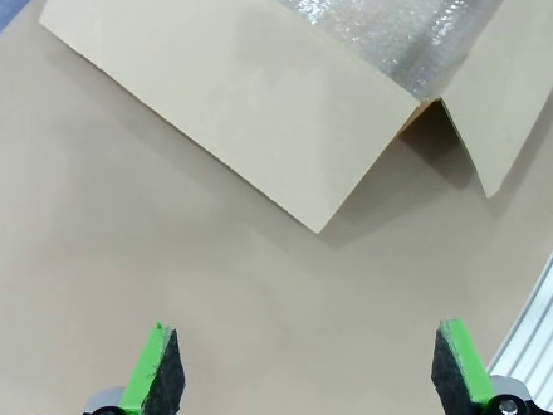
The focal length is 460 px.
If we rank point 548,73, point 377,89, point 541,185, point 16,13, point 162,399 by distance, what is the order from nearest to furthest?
point 162,399 < point 377,89 < point 548,73 < point 541,185 < point 16,13

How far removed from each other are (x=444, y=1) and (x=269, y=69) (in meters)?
0.24

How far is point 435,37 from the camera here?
416 mm

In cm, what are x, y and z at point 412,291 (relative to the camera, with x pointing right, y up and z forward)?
(12.1, -7.4, 38.8)

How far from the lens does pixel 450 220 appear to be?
40.0 centimetres

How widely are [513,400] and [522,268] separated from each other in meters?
0.36

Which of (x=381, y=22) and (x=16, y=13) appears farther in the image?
(x=16, y=13)

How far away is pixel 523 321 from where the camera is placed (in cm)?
52.6

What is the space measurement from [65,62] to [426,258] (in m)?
0.39

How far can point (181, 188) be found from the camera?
0.39 metres

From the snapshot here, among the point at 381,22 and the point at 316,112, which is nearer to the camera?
the point at 316,112

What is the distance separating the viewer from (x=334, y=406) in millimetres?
367

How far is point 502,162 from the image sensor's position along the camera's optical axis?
0.36m

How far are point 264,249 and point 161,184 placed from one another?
0.11 meters

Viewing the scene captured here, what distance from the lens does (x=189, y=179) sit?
39.0 cm

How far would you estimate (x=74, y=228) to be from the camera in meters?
0.38

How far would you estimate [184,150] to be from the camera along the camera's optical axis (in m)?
0.39

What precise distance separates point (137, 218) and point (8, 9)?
1589 millimetres

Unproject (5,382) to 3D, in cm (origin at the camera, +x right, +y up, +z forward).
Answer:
(-25.0, -16.0, 34.7)

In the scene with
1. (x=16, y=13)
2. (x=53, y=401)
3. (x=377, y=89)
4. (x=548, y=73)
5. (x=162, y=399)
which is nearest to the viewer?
(x=162, y=399)

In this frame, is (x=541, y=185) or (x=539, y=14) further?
(x=541, y=185)

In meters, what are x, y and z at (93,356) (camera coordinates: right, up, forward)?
(-0.159, -0.128, 0.359)

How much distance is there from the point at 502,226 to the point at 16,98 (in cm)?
49.0
